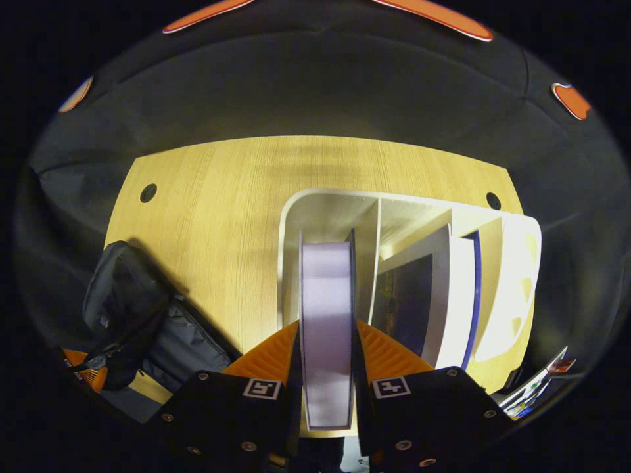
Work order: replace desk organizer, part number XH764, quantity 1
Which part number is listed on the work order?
XH764
Give me the range from the camera to the point seen at (406, 295). [meters] Digits only.
0.179
What is the depth value of pixel (183, 207)? [meters] Digits only.
0.376
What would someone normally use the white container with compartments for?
It is normally used to keep items sorted and stored upright.
How far back from the lens is the desk seen at (229, 197)? [meters] Digits only.
0.380
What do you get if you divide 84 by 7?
Dividing 84 by 7 gives 12.
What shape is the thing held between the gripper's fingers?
A long rectangular box
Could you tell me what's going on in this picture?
A gripper with orange and black fingers is holding a long pale box over a white divided organizer on a light wooden table, with a black bag off to the left.
Figure out whether the point seen at (327, 203) or pixel (450, 144) is nearer the camera.
point seen at (327, 203)
